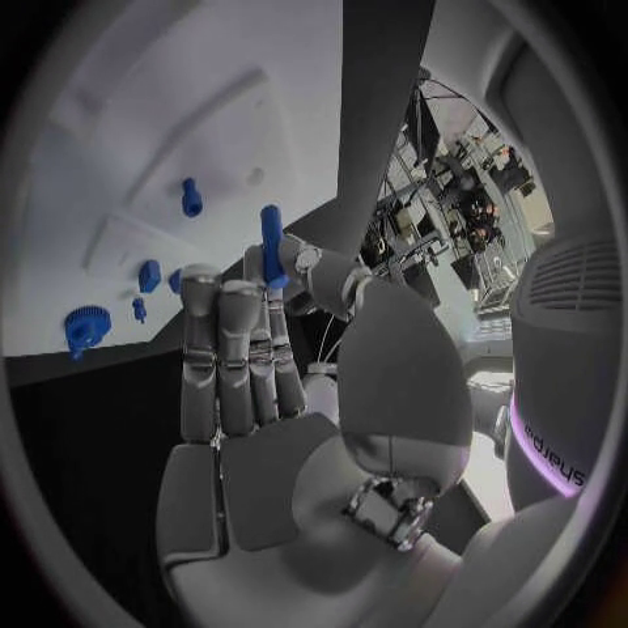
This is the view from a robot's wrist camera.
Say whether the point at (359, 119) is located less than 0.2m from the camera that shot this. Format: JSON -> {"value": true}
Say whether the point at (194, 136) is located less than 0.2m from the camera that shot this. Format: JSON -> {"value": true}
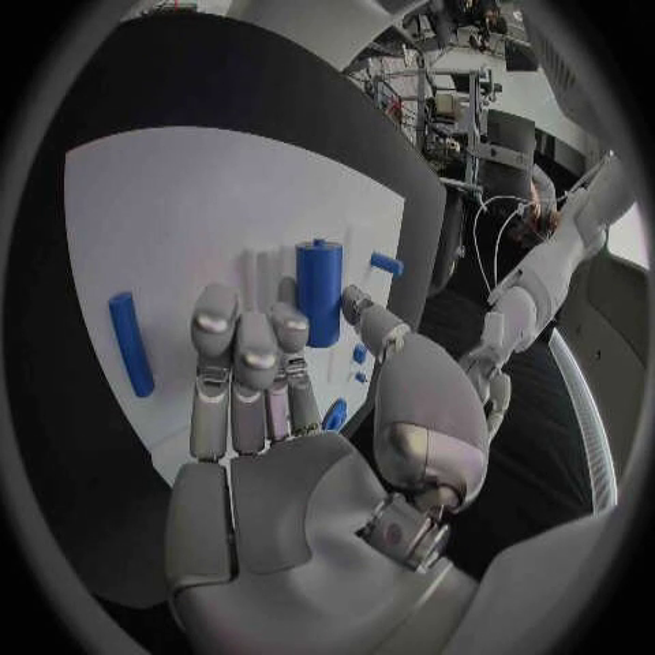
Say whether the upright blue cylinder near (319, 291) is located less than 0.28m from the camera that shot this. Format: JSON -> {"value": true}
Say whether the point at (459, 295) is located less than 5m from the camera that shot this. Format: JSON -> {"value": true}
